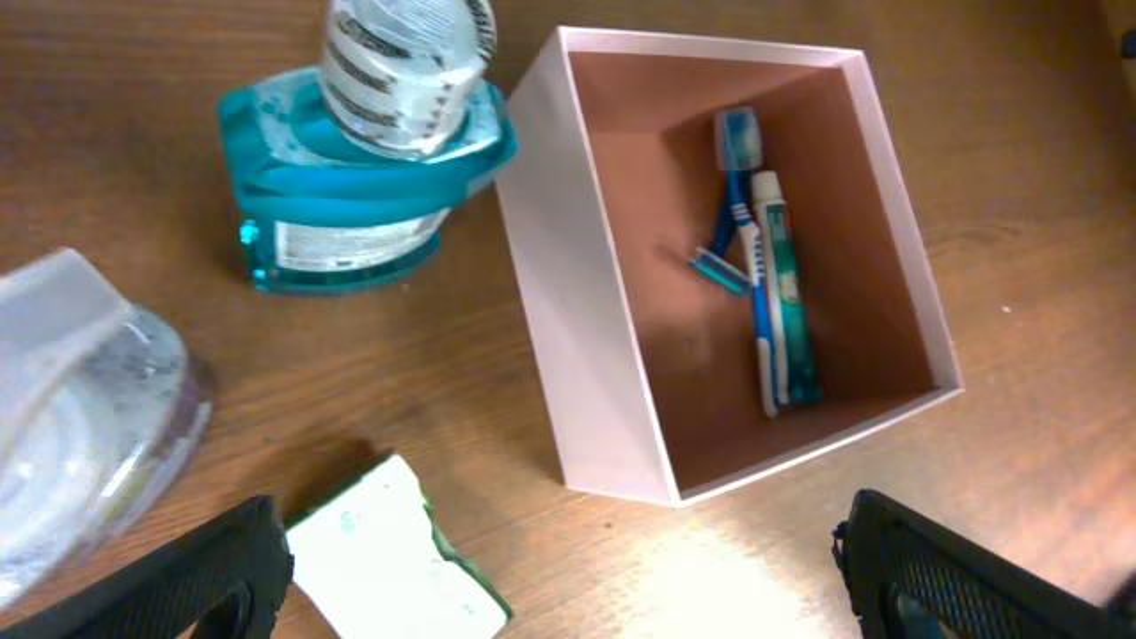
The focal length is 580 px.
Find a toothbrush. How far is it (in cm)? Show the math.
Pixel: (735, 123)
Endpoints: (735, 108), (765, 414)
Apparent span = √((765 - 735)² + (414 - 108)²) = 307 px
Real span ≈ 18.6 cm
Depth = focal length × real span / apparent span = 580 × 18.6 / 307 = 35.1 cm
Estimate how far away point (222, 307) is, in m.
0.24
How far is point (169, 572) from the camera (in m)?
0.07
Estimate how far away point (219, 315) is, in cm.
23.9
